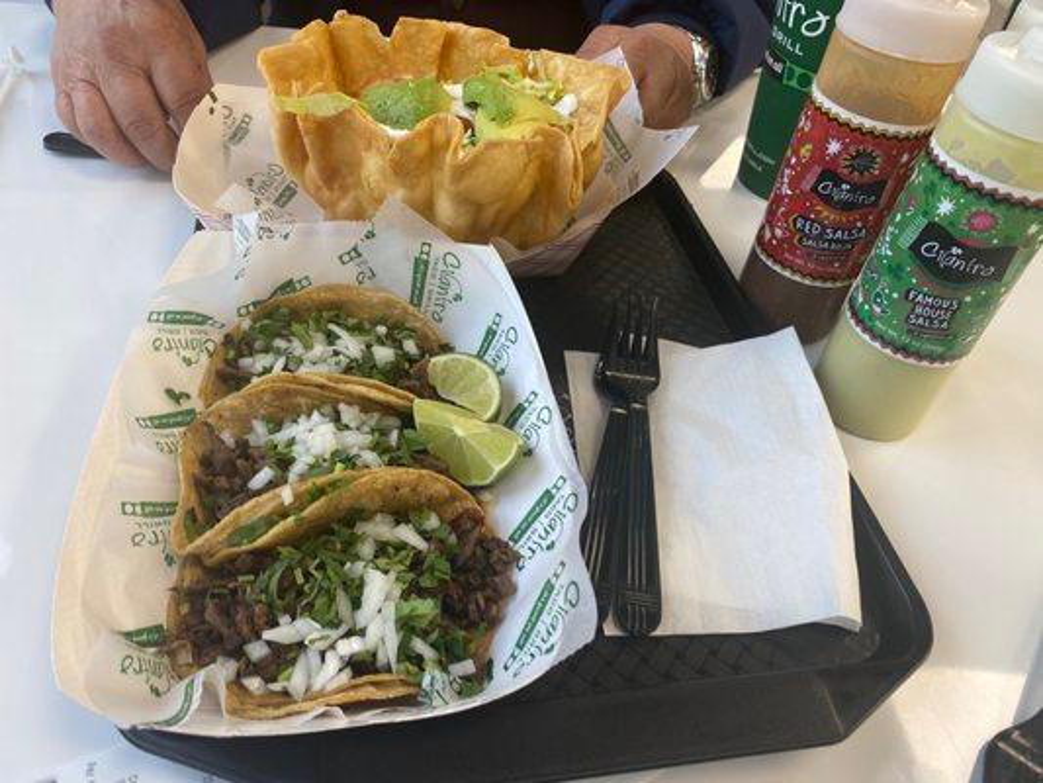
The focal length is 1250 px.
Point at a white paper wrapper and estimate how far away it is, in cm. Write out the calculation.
Position in the image: (155, 421)
Opposite edges: (57, 598), (535, 339)
Apparent size = √((535 − 57)² + (598 − 339)²) = 544 px
Actual size ≈ 24.2 cm
Distance from the camera = focal length × actual size / apparent size = 1250 × 24.2 / 544 = 55.6 cm
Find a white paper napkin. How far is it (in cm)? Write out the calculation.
Position in the image: (742, 486)
Opposite edges: (680, 345), (797, 623)
Apparent size = √((797 − 680)² + (623 − 345)²) = 302 px
Actual size ≈ 13.9 cm
Distance from the camera = focal length × actual size / apparent size = 1250 × 13.9 / 302 = 57.5 cm
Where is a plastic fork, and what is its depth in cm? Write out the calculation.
Position in the image: (633, 472)
Opposite edges: (629, 296), (629, 633)
Apparent size = 633 − 296 = 337 px
Actual size ≈ 15.4 cm
Distance from the camera = focal length × actual size / apparent size = 1250 × 15.4 / 337 = 57.1 cm
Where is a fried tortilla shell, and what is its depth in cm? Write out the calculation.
Position in the image: (435, 145)
Opposite edges: (271, 91), (599, 165)
Apparent size = √((599 − 271)² + (165 − 91)²) = 336 px
Actual size ≈ 17.5 cm
Distance from the camera = focal length × actual size / apparent size = 1250 × 17.5 / 336 = 65.1 cm
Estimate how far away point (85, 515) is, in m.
0.521
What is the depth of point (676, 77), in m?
0.786
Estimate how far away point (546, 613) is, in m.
0.514
